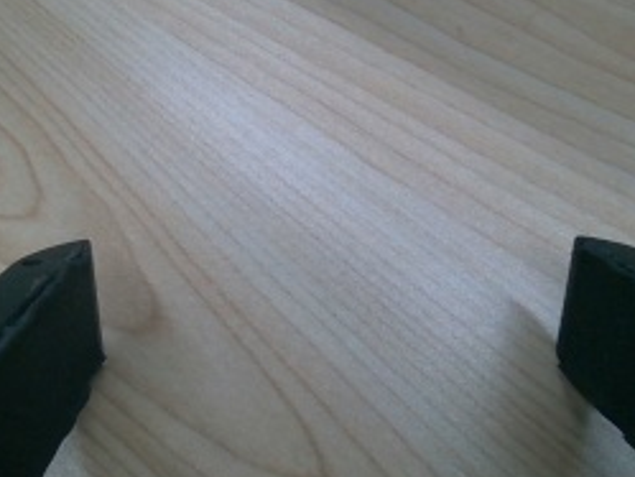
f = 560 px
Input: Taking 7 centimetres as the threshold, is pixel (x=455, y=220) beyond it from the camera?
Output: yes
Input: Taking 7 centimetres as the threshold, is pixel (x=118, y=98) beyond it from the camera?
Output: yes
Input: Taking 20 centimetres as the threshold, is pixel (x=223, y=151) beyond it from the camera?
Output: no
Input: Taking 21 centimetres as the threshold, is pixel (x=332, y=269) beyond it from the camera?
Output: no
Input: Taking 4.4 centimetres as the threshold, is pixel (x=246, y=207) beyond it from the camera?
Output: yes
